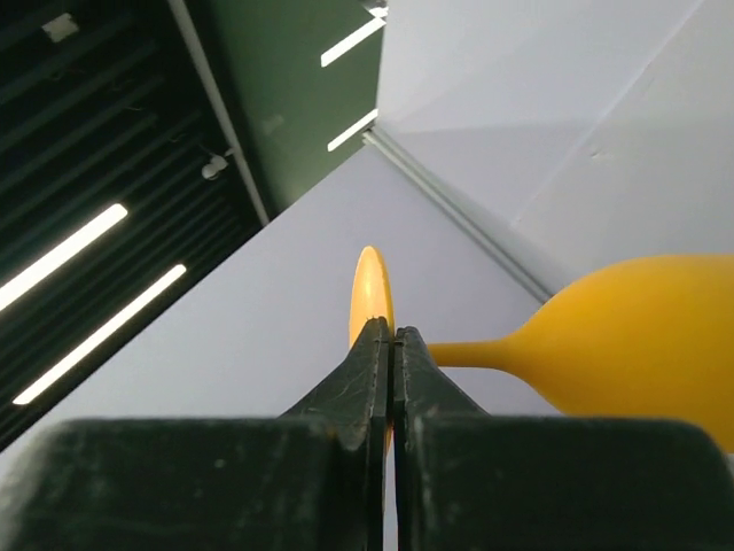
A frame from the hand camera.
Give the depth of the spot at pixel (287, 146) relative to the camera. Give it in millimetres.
2659 millimetres or so.

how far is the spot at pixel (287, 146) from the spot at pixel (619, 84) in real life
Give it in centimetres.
The distance is about 230.7 centimetres.

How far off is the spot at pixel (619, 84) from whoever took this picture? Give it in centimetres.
Roughly 50.8 centimetres.

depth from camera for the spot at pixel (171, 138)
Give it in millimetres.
2283 millimetres.

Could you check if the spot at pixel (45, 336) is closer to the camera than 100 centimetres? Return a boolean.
False

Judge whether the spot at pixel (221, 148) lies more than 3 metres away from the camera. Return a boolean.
False

